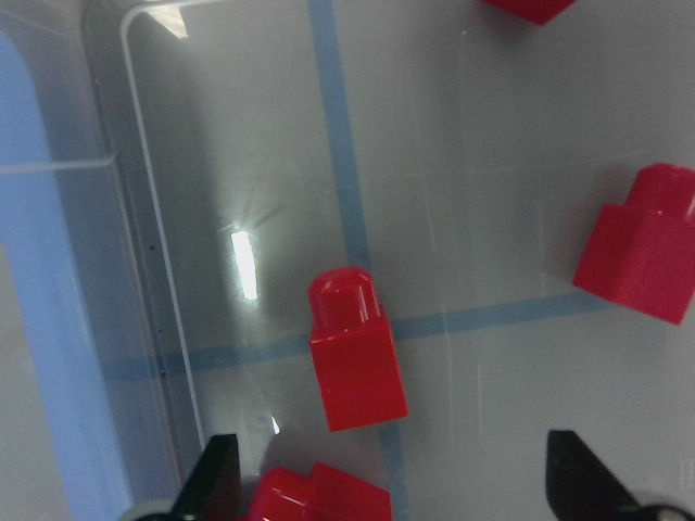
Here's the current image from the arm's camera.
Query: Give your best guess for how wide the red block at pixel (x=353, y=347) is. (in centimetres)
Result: 3.0 centimetres.
